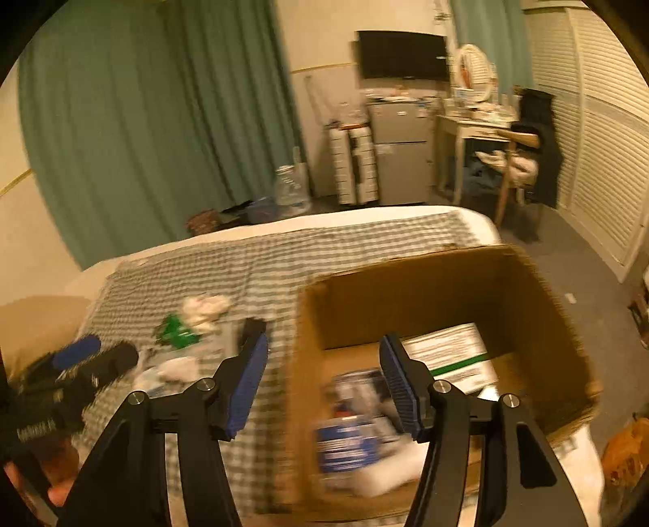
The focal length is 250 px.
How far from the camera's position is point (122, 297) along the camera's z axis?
21.63 inches

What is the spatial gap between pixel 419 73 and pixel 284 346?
6.826 ft

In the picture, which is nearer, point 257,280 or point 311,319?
point 311,319

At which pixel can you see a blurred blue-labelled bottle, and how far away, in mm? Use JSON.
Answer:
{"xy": [348, 442], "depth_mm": 205}

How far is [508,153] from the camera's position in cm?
101.3

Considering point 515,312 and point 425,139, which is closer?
point 515,312

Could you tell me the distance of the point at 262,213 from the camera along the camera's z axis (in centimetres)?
171.4

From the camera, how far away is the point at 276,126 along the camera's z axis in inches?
71.53

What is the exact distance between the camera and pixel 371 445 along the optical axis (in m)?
0.207

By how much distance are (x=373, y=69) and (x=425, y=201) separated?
1142 millimetres

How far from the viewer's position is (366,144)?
151.1 cm

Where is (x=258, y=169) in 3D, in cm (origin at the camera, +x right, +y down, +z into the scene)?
(-59.4, -92.1, 205.9)

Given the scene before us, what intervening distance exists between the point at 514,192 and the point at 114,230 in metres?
2.923

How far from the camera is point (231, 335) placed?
0.405m

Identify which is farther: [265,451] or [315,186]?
[315,186]

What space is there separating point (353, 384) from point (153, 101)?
6.636 feet

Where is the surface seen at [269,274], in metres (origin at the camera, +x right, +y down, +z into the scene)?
(-0.111, 0.005, 0.500)

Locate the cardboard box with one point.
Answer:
(539, 331)

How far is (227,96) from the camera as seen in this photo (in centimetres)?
160.0
